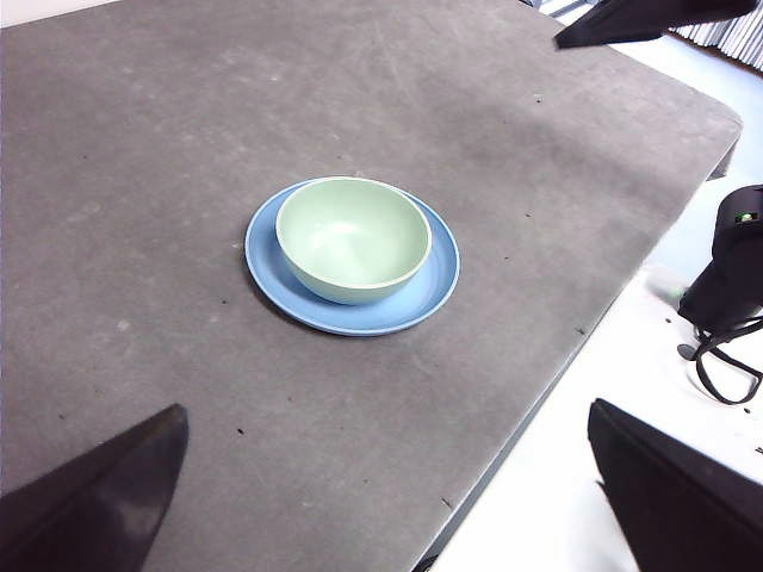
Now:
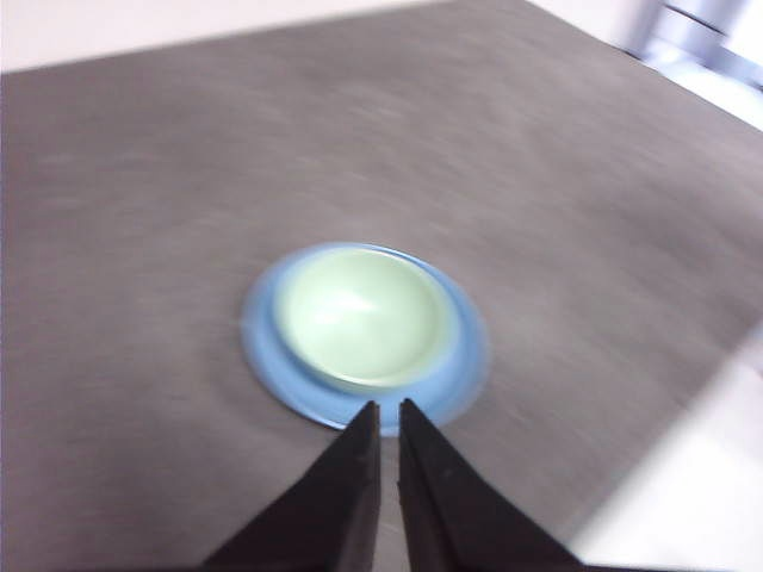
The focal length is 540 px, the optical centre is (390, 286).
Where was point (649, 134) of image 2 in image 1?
[537, 74]
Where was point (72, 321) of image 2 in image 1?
out of view
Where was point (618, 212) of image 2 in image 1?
[516, 155]
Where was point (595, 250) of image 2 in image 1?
[498, 196]
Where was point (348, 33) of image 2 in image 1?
out of view
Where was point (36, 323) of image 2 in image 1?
out of view
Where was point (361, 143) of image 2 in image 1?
[250, 114]
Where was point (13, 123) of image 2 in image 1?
out of view
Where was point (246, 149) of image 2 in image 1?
[123, 134]
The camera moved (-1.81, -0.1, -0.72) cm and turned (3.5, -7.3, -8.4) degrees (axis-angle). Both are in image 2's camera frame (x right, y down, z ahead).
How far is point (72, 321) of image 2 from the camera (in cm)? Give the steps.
Match in image 1: out of view, so can't triangulate
Depth by eye ~ 45.7 cm
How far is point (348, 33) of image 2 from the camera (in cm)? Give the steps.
Match in image 1: out of view, so can't triangulate
Depth by eye ~ 90.3 cm
